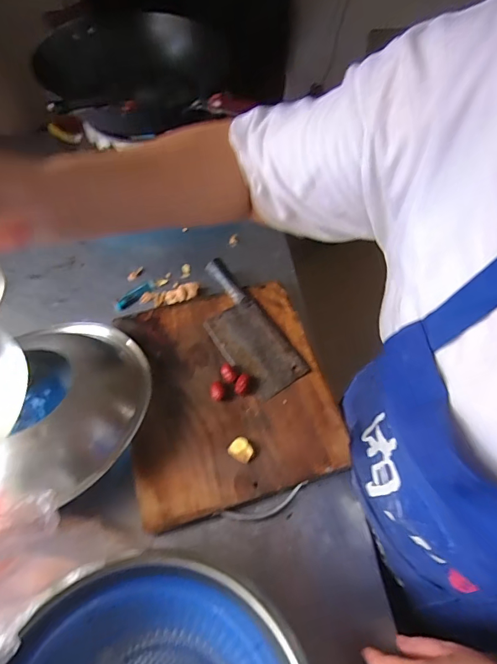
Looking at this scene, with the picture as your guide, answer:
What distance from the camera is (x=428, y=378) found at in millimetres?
269

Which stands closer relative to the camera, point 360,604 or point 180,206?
point 180,206

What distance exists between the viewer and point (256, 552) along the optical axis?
0.548 metres

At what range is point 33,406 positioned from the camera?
551mm

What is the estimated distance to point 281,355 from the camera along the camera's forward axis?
676 mm

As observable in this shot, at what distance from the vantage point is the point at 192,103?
2.265ft

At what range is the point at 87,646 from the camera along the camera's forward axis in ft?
1.491

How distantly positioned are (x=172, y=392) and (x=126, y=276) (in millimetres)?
267

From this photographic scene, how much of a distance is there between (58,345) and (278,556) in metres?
0.445

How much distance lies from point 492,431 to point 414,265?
0.366 ft

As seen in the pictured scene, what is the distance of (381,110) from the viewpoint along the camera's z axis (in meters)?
0.257

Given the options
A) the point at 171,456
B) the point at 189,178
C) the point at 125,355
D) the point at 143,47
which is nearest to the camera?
the point at 189,178

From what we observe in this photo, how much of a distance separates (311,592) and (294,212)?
0.475 meters

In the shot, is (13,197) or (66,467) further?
(66,467)

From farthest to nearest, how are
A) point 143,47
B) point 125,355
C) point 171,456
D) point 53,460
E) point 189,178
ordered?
1. point 143,47
2. point 125,355
3. point 171,456
4. point 53,460
5. point 189,178

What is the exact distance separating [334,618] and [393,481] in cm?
24.4

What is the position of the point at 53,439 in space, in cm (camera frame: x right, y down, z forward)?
(-25.0, 13.7, 53.3)

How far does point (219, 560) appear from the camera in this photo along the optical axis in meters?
0.537

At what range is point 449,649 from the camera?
1.250ft

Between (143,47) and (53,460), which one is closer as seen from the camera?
(53,460)

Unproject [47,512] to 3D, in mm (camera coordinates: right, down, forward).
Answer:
(-204, 183, 422)

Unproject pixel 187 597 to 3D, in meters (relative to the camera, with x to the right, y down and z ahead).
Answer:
(-0.066, 0.289, 0.453)

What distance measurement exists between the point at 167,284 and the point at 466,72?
0.636m
